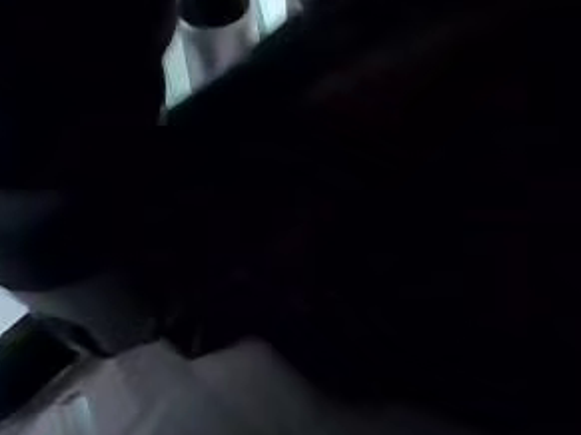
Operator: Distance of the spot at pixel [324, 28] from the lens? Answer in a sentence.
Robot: It's 88 mm away.
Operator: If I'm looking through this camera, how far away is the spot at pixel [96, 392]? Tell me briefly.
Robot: 103 mm or so.
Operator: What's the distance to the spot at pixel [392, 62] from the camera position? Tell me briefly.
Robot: About 97 mm from the camera.
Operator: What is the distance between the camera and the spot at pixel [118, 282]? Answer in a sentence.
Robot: It's about 86 mm away.
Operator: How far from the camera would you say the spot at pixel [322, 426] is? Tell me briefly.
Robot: Close to 75 mm.
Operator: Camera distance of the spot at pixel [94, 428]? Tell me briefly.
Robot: Close to 104 mm.
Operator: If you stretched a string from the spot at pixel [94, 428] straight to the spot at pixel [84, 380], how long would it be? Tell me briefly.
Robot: Best guess: 9 mm.
